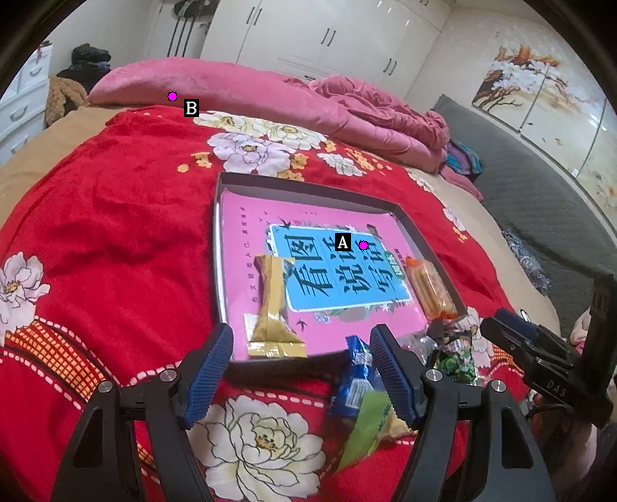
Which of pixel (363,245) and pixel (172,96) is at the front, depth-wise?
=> pixel (363,245)
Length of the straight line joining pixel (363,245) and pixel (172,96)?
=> 58.1 centimeters
